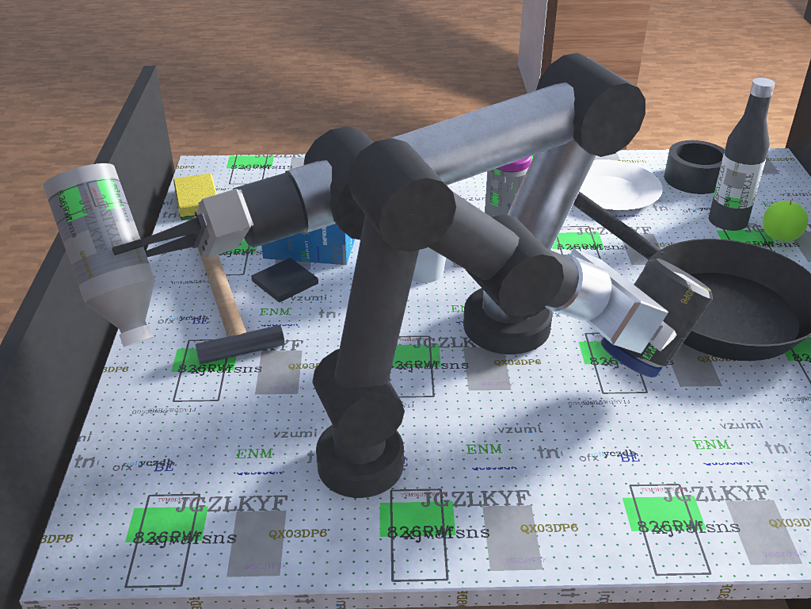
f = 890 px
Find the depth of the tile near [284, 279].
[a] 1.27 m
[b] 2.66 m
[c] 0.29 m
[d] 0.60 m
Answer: a
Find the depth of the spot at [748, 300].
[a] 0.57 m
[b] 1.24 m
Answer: b
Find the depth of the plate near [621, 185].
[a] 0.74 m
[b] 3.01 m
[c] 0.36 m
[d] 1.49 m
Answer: d
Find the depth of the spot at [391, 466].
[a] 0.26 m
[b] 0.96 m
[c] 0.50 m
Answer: b
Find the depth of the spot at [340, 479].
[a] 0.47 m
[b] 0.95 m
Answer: b
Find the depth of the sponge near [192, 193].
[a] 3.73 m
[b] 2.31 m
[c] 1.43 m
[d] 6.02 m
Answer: c
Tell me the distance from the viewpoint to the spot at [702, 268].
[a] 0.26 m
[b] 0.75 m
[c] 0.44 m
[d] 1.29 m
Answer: d
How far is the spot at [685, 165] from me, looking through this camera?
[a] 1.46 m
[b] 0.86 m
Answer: a
